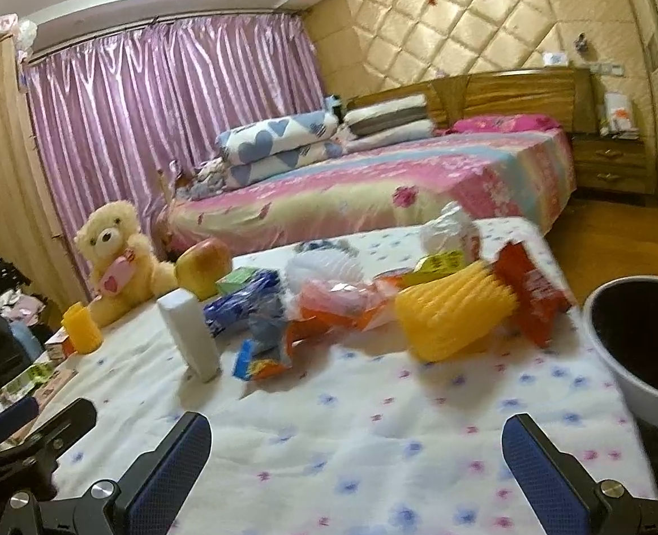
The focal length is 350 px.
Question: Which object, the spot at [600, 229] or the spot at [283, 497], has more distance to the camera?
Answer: the spot at [600, 229]

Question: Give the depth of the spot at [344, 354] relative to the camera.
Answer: 28.1 cm

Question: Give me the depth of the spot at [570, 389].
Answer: 17.0 cm

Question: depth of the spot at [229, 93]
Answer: 269.2 cm

